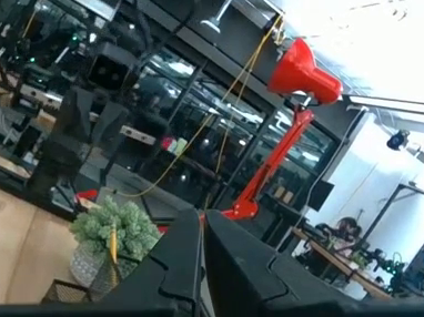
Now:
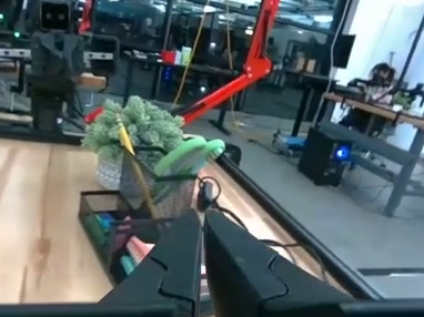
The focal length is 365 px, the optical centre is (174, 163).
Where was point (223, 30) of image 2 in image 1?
[220, 133]
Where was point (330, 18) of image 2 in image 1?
[316, 158]
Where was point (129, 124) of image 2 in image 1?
[119, 228]
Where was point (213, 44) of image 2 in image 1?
[207, 141]
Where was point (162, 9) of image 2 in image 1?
[173, 94]
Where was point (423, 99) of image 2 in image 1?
[378, 265]
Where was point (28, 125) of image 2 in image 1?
[22, 182]
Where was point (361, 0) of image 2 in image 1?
[346, 155]
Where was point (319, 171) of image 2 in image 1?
hidden
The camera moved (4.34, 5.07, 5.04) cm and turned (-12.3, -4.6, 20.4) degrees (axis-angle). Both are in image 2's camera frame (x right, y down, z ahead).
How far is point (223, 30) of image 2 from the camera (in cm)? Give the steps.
Match in image 1: (220, 133)
Lens distortion: small
Without the rotation = (220, 133) rotated by (12.3, 4.6, -20.4) degrees = (224, 31)
Shift in x = 224 - 223 = 1 px, too small to triangulate
Depth by eye ≈ 431.0 cm
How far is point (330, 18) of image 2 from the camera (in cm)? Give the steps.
Match in image 1: (316, 158)
Lens distortion: small
Without the rotation = (316, 158) rotated by (12.3, 4.6, -20.4) degrees = (331, 19)
Shift in x = 331 - 330 = 1 px, too small to triangulate
Depth by eye ≈ 449.8 cm
